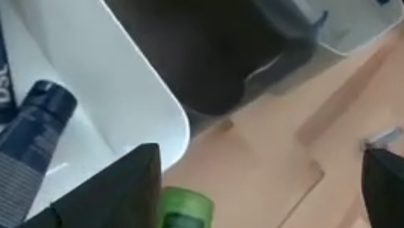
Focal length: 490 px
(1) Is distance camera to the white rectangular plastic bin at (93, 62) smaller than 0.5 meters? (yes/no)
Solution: yes
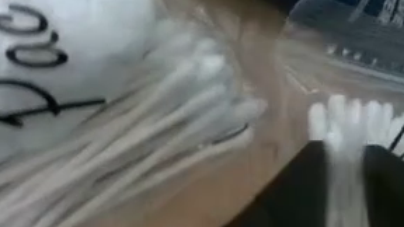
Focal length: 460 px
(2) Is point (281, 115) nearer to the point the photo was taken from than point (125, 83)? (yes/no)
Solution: no
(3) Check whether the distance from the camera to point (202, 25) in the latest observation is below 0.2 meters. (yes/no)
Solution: yes
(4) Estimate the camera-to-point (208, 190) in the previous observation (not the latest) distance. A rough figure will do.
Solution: I'd say 0.36 meters.
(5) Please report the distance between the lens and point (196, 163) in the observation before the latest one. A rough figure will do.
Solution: Around 0.36 meters.
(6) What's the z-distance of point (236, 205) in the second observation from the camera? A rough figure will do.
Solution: Around 0.12 meters.
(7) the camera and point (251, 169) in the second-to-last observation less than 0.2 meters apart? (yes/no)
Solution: no
